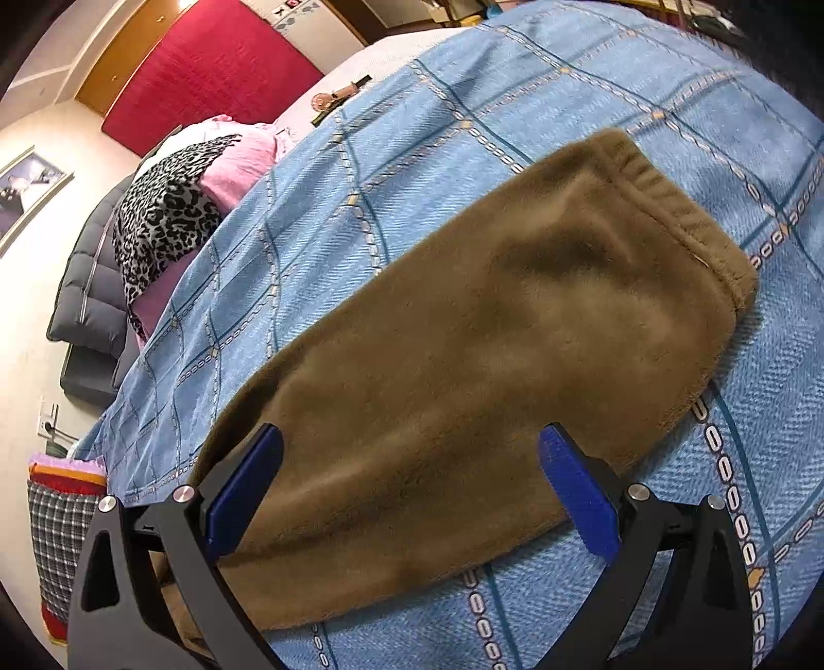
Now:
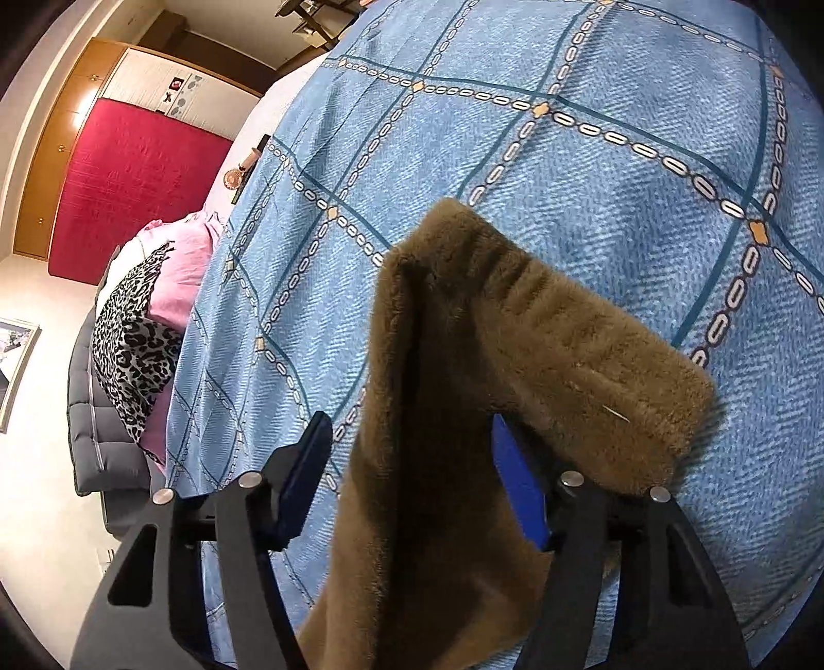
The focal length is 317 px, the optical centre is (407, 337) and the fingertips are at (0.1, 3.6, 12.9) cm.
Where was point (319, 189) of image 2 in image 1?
[459, 104]
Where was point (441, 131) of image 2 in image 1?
[580, 100]
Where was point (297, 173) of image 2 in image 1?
[442, 87]
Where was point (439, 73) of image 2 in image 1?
[585, 69]
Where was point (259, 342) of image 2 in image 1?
[351, 198]
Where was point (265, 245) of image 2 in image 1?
[386, 130]
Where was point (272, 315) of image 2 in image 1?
[377, 179]
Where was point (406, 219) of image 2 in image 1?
[540, 142]
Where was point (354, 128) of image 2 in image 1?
[503, 76]
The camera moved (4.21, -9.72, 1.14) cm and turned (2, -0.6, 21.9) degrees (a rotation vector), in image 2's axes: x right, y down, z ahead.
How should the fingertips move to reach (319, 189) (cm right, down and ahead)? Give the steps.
Match in image 1: (459, 104)
Lens distortion: too large to triangulate
Depth ≈ 24.8 cm
Right of the camera ≈ -7.8 cm
Down from the camera ≈ -13.0 cm
From the fingertips = (right, down, depth) − fingertips = (-7.8, -13.0, 24.8) − (0.1, 3.6, 12.9) = (-7.9, -16.6, 11.9) cm
Between the fingers? no
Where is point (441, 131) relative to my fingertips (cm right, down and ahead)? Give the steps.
Match in image 1: (580, 100)
Lens distortion: too large to triangulate
Depth ≈ 17.5 cm
Right of the camera ≈ 2.2 cm
Down from the camera ≈ -13.6 cm
From the fingertips = (right, down, depth) − fingertips = (2.2, -13.6, 17.5) − (0.1, 3.6, 12.9) = (2.1, -17.2, 4.6) cm
Between the fingers? no
